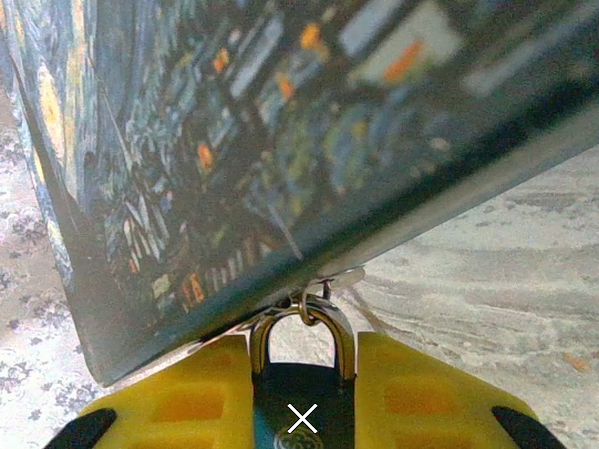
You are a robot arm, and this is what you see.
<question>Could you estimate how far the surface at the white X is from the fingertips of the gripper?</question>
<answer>13 mm.</answer>
